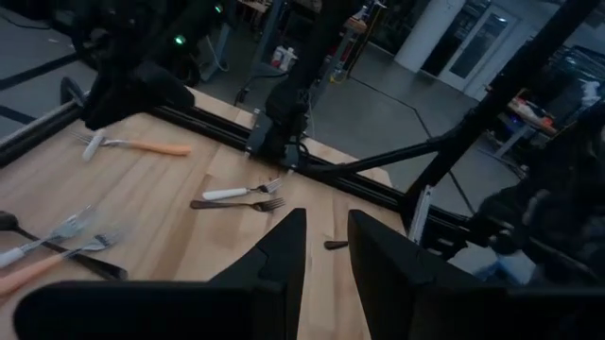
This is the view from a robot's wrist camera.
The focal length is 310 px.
(1) Current distance from fingertips to the orange handle seen at (32, 273)?
(A) 21.3 cm
(B) 78.9 cm
(C) 41.0 cm
(D) 11.1 cm
Solution: C
(2) Lateral offset direction of the thin utensil seen at (78, 221) relative to the TCP: left or right?
(A) right
(B) left
Solution: B
(3) Going 60 cm along the direction the fingers point: short of the thin utensil seen at (78, 221) still?
(A) No
(B) Yes
Solution: A
